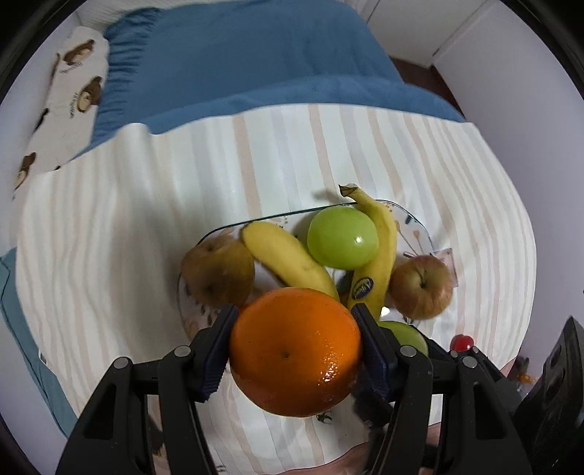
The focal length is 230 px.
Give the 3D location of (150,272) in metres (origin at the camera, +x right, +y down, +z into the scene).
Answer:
(-0.141, 0.024, 0.188)

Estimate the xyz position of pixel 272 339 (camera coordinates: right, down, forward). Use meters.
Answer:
(-0.008, 0.036, 0.083)

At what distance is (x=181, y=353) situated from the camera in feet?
0.24

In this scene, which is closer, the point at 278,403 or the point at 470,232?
the point at 278,403

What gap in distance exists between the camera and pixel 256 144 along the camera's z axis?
0.674ft

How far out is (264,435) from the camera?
7.56 inches

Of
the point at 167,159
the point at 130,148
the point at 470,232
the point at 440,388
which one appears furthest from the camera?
the point at 470,232

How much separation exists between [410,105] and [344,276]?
0.27 metres

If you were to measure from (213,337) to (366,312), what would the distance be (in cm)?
7.2

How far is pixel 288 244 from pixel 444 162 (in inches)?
9.73

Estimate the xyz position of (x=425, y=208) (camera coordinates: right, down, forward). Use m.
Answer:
(0.155, -0.046, 0.229)

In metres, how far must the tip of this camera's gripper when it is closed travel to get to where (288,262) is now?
0.06

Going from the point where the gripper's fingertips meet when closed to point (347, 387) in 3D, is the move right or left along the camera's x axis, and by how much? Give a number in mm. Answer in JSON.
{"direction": "right", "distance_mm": 24}

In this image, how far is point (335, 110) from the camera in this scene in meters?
0.22

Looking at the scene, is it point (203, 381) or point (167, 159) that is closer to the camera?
point (203, 381)

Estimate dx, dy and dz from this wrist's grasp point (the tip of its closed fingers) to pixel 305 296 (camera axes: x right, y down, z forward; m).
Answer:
(0.005, -0.013, -0.033)

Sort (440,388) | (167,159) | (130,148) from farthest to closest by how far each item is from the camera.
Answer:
1. (167,159)
2. (130,148)
3. (440,388)

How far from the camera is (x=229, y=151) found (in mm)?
202

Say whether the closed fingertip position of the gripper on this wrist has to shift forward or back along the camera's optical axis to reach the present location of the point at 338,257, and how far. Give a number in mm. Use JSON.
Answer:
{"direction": "forward", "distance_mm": 47}

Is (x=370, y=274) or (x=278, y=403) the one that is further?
(x=370, y=274)

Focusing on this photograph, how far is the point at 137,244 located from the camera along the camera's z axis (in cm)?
18.5

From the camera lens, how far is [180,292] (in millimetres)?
197

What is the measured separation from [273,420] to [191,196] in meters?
0.26

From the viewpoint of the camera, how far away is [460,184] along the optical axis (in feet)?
0.77

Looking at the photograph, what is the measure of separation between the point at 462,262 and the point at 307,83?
29.2 centimetres

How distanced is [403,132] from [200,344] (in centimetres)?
30.4

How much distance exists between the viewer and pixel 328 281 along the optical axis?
0.20 meters
